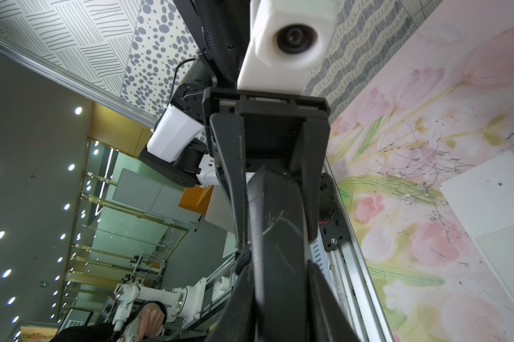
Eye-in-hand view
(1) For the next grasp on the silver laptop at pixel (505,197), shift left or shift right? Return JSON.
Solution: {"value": "right"}
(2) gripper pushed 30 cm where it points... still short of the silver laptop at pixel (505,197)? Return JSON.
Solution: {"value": false}
